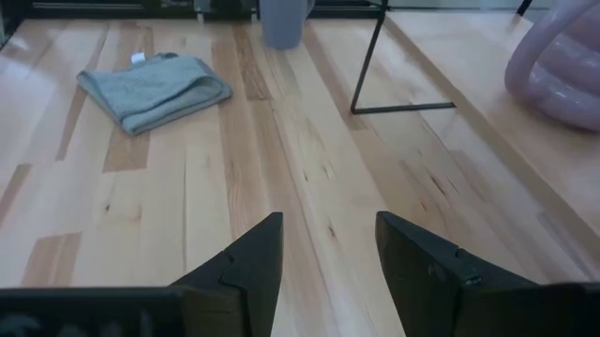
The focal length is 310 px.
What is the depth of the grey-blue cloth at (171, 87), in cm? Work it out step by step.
Actual span ≈ 16.0 cm
Opposite edges: (100, 104), (219, 77)
Span in the image = √((219 - 100)² + (104 - 77)²) = 122 px
Distance from the camera = focal length × actual span / span in the image = 310 × 16.0 / 122 = 40.7 cm
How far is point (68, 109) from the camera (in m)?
0.405
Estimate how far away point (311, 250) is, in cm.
30.6
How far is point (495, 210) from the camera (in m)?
0.366
